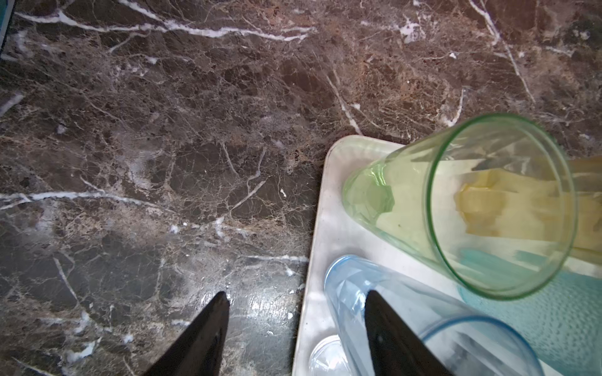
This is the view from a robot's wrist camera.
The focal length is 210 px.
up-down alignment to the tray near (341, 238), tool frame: Down 2.7 inches.
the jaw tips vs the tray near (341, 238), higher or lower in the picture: Lower.
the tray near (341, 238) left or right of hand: Right.
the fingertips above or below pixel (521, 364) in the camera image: Above.
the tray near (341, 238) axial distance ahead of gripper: 4.7 inches.
